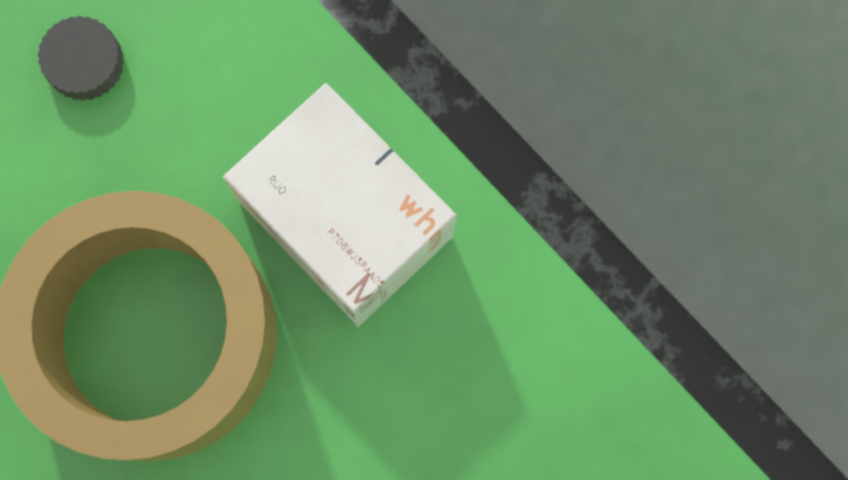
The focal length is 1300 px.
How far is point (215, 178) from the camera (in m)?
0.57
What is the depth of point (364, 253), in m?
0.51
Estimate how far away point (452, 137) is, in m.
1.55
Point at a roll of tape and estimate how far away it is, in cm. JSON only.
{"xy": [55, 288], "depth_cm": 52.8}
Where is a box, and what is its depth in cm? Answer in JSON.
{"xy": [342, 204], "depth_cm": 51.5}
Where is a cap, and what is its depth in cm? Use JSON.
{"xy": [80, 58], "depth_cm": 56.4}
